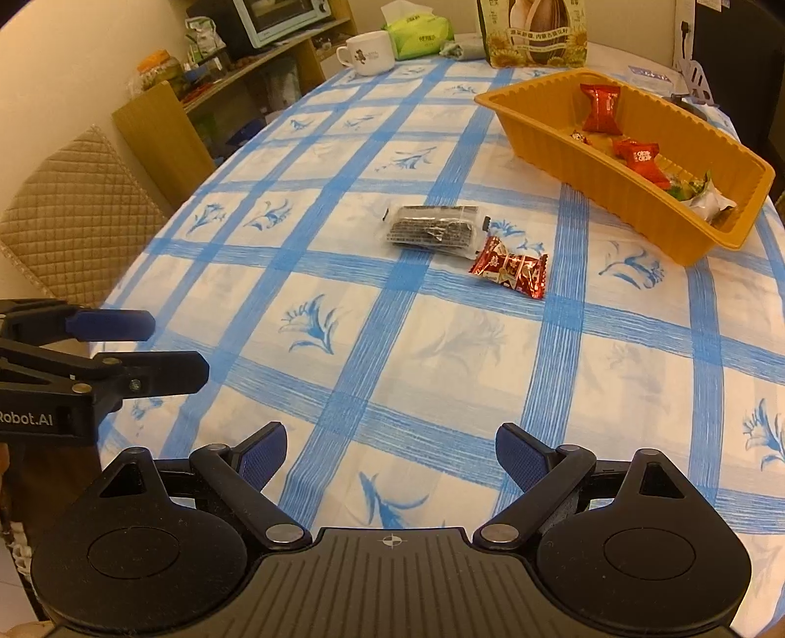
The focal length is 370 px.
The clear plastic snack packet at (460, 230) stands two centimetres high.
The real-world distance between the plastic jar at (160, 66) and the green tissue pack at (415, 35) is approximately eighty-two centimetres.
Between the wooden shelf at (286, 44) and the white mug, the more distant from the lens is the wooden shelf.
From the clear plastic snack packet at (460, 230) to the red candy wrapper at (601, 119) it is twenty-seven centimetres.
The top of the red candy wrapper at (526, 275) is two centimetres above the table.
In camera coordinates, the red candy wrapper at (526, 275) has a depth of twenty-four centimetres.
